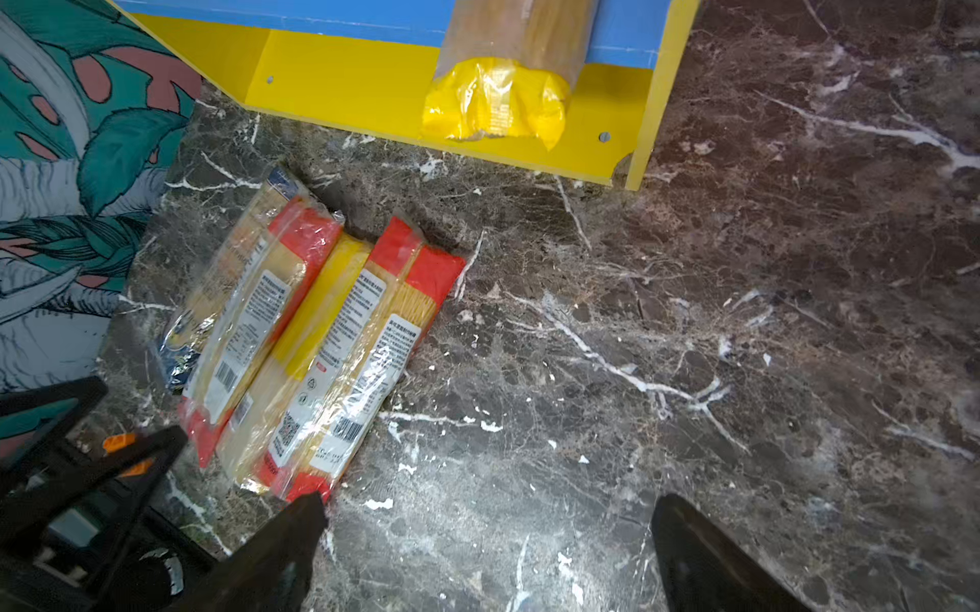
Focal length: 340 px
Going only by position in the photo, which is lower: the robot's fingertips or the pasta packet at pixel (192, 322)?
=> The robot's fingertips are lower in the photo.
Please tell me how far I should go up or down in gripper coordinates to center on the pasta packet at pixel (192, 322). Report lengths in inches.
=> Move 3.7 in down.
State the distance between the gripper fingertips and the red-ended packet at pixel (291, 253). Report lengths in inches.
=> The gap is 13.3 in.
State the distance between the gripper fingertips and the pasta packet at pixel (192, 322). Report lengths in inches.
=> The gap is 17.7 in.
